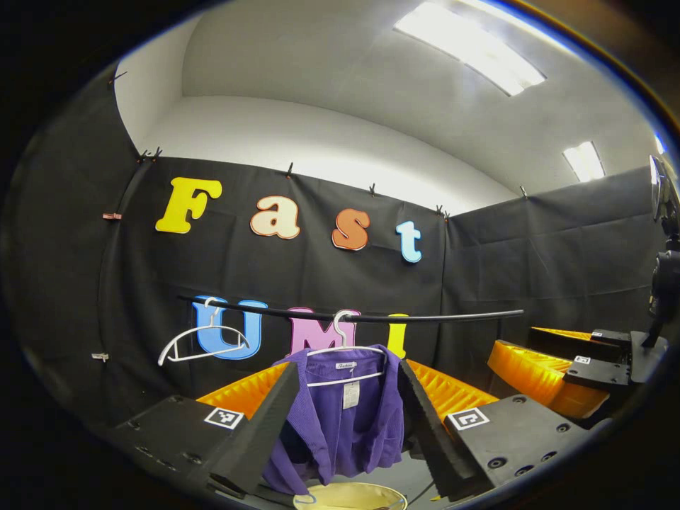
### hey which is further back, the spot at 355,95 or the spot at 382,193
The spot at 355,95.

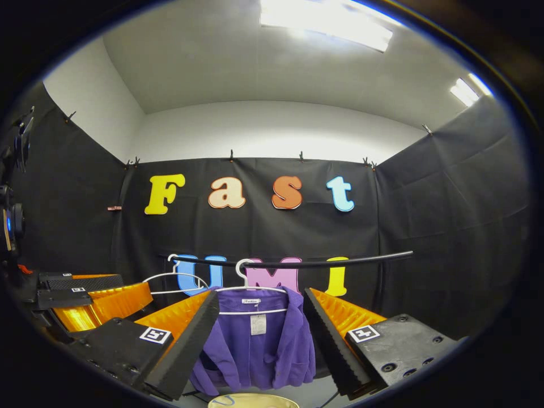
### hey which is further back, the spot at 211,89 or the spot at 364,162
The spot at 211,89.

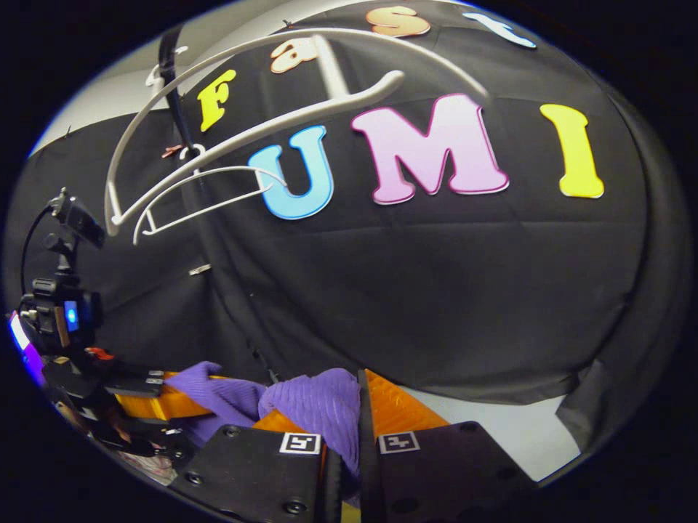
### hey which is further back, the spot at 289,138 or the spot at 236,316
The spot at 236,316.

